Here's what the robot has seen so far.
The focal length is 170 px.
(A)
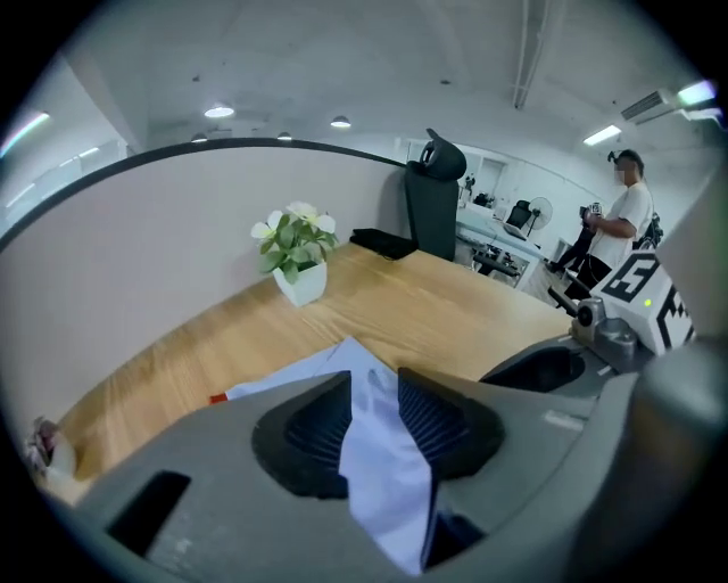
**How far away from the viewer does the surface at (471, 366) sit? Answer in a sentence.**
The surface at (471, 366) lies at roughly 202 millimetres from the camera.

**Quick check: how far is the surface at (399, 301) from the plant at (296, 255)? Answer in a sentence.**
Between the surface at (399, 301) and the plant at (296, 255), the distance is 187 millimetres.

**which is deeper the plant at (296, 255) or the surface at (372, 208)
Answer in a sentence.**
Comparing the plant at (296, 255) with the surface at (372, 208), the object at greater depth is the surface at (372, 208).

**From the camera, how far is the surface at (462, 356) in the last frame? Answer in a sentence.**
The depth of the surface at (462, 356) in the last frame is 216 millimetres.

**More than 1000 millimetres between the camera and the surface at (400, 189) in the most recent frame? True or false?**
False

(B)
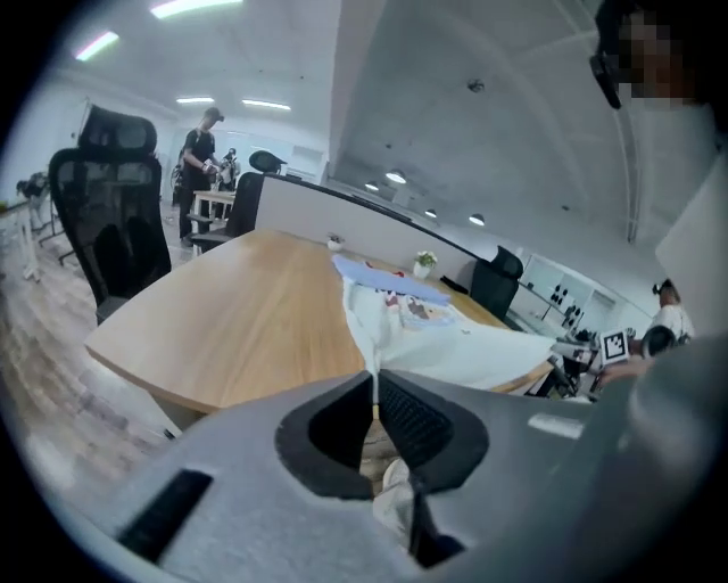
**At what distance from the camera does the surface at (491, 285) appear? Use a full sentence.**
The camera's distance to the surface at (491, 285) comes out to 1087 millimetres.

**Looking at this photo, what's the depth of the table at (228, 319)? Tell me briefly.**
The table at (228, 319) is at a depth of 200 millimetres.

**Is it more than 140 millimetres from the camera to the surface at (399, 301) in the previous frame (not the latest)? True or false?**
True

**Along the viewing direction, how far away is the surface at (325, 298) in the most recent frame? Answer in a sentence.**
The range from the camera to the surface at (325, 298) in the most recent frame is 358 millimetres.

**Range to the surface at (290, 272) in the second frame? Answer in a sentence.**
The surface at (290, 272) in the second frame has a depth from the camera of 409 millimetres.

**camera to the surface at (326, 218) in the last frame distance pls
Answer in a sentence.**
The surface at (326, 218) in the last frame appears at a camera distance of 787 millimetres.

